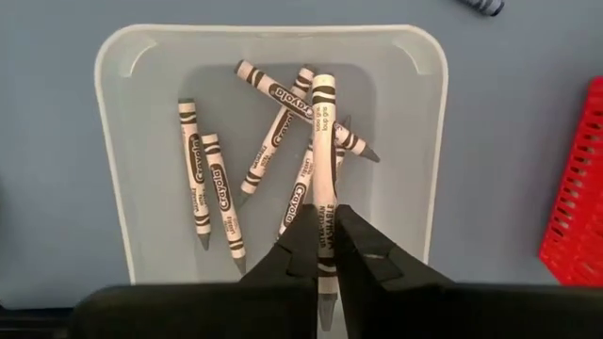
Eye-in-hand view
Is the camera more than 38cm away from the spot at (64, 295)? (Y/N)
N
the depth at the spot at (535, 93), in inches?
7.2
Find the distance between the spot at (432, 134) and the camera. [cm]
18.7
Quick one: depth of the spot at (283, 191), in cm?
19.0
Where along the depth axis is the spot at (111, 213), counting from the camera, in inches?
7.7
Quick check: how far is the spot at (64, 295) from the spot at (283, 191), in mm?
173
